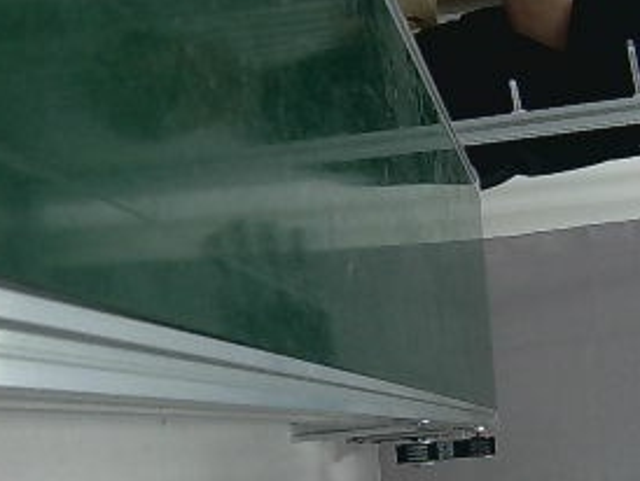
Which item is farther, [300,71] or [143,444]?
[143,444]

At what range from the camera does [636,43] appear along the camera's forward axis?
167.3 cm

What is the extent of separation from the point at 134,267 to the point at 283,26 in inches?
7.75

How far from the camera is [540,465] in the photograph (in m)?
1.454

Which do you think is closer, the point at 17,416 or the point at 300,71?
the point at 300,71

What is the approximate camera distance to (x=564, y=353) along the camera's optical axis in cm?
147.4

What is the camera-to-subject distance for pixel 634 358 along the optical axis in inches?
57.07

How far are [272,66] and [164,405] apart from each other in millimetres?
166

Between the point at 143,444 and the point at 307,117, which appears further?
the point at 143,444

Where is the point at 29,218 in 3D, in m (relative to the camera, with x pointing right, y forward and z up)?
(-0.057, 0.213, 0.004)

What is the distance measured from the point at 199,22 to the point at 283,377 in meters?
0.128

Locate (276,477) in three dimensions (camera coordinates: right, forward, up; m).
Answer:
(-0.042, 1.030, -0.229)

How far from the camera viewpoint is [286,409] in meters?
0.392

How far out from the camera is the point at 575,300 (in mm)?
1484

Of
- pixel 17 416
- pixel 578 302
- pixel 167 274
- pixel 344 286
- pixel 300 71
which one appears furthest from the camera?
pixel 578 302

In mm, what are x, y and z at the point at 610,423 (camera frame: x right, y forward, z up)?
(395, 1441, -249)

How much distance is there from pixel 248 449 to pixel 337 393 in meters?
0.515

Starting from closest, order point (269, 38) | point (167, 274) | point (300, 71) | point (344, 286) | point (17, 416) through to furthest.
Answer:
point (167, 274), point (269, 38), point (300, 71), point (344, 286), point (17, 416)

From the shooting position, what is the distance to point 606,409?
1.445m

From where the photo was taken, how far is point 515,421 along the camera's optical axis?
58.03 inches

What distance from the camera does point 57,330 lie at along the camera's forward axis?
222 millimetres

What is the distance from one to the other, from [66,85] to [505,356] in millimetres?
1313
